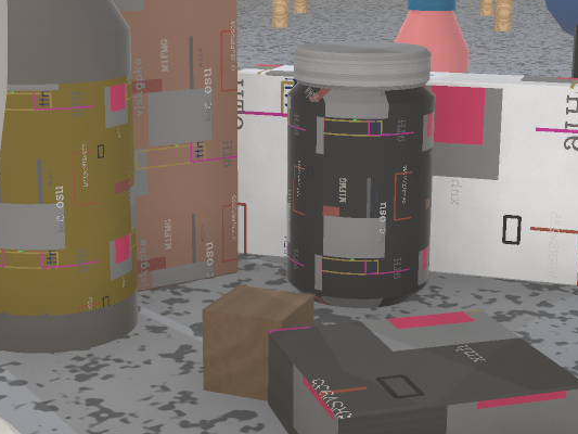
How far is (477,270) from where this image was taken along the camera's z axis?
0.518m

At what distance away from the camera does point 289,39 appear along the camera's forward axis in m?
1.690

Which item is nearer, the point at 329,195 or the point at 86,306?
the point at 86,306

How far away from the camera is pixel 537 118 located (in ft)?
1.619

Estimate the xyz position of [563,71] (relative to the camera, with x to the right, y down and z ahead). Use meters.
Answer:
(0.326, -0.174, 1.318)

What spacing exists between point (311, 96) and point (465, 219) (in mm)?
105

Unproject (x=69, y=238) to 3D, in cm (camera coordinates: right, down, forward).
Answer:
(-8.1, 0.8, 41.4)

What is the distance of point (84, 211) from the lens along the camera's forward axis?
0.415m

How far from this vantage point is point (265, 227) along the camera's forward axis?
54.7 centimetres

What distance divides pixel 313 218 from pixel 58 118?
4.71 inches

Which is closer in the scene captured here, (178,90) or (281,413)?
(281,413)

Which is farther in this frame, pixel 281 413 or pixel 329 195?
pixel 329 195

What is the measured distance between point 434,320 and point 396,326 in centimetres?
1.5

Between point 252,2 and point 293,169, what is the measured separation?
7.170 ft

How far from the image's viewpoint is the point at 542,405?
0.322 metres

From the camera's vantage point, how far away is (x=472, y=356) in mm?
347

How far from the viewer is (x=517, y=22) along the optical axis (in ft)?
6.779
